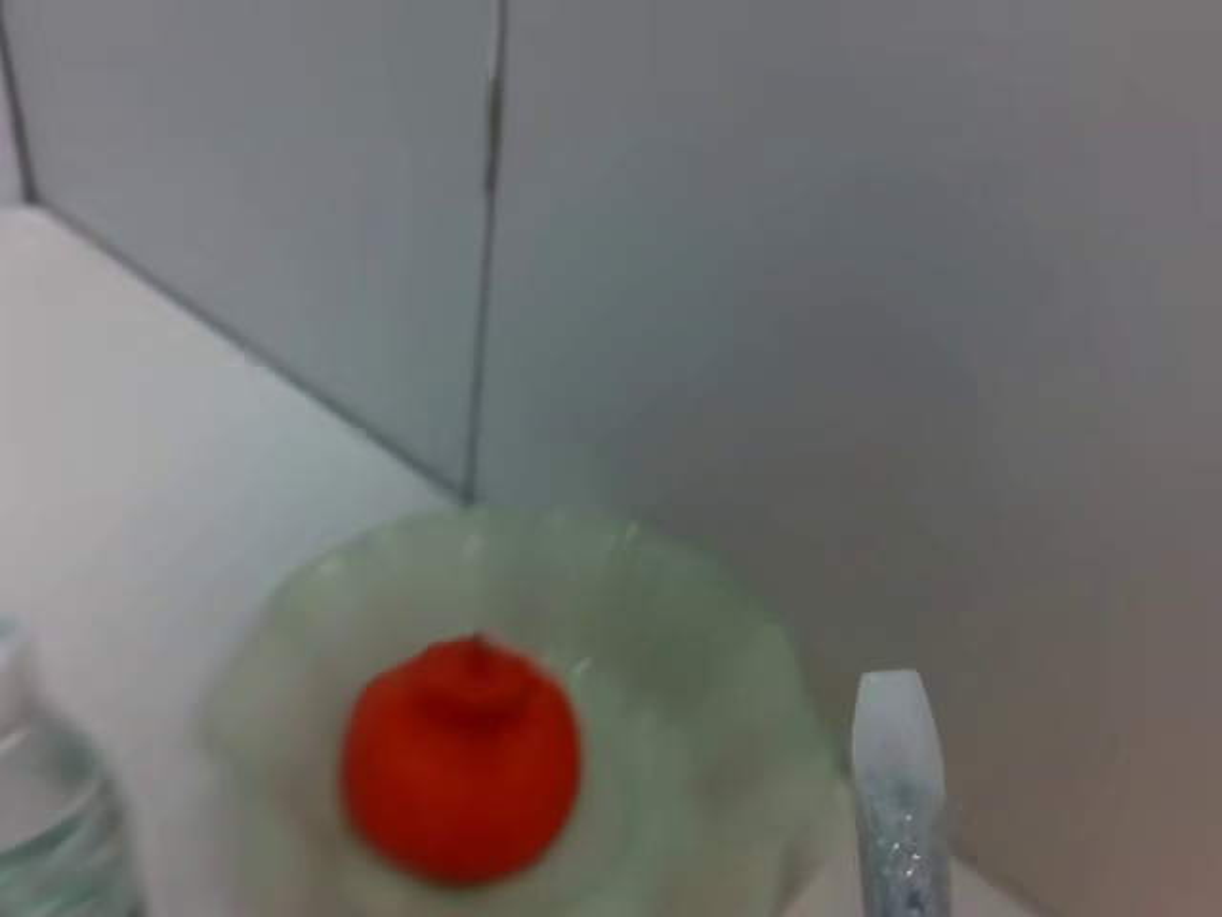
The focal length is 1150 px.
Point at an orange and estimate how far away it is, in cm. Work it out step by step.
Location: (461, 757)
Edges: (406, 869), (514, 654)
Span in pixels = √((514 - 406)² + (869 - 654)²) = 241 px
Real span ≈ 8.1 cm
Distance from the camera = focal length · real span / span in pixels = 1150 · 8.1 / 241 = 38.7 cm
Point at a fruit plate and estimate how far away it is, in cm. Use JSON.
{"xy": [709, 686], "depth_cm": 45.8}
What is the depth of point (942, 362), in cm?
37.4
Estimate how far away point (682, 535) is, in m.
0.485
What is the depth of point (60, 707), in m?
0.449
